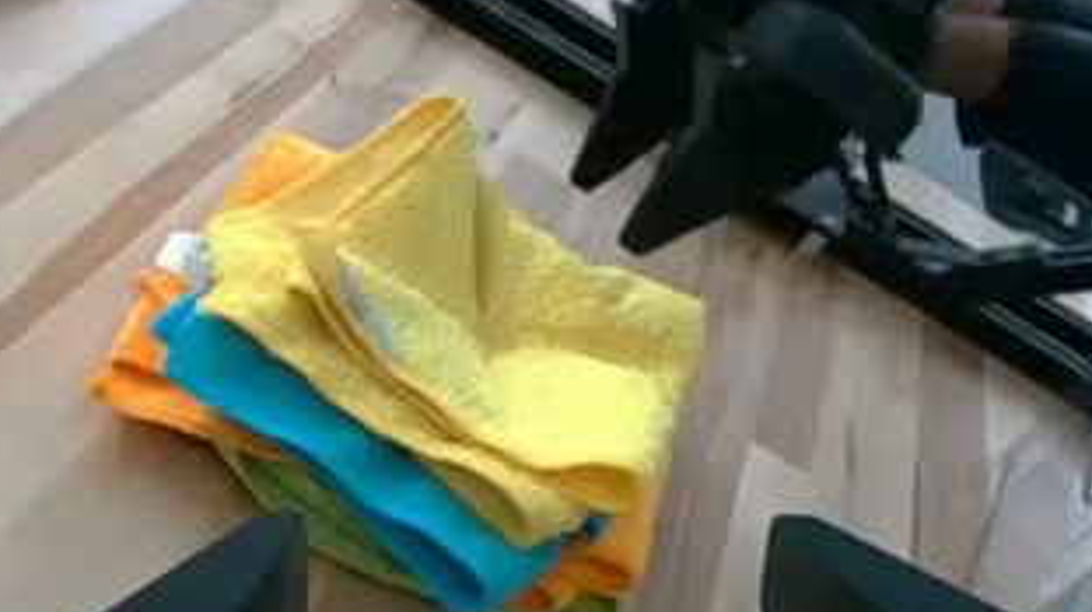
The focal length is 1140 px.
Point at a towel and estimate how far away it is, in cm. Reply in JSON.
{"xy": [505, 568], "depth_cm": 34.4}
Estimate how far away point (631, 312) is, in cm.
42.4
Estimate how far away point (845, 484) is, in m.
0.533
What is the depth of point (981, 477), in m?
0.587
